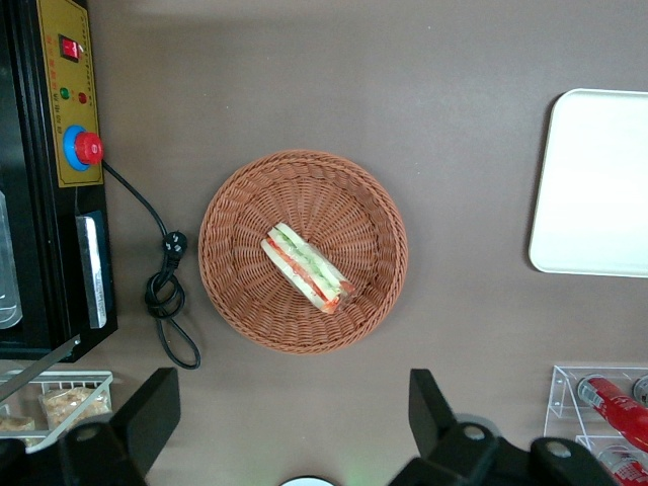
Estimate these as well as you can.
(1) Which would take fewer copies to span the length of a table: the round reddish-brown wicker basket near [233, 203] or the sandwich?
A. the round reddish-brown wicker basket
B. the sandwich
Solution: A. the round reddish-brown wicker basket
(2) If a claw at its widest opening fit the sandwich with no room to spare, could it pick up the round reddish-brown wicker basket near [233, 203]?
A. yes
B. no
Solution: B. no
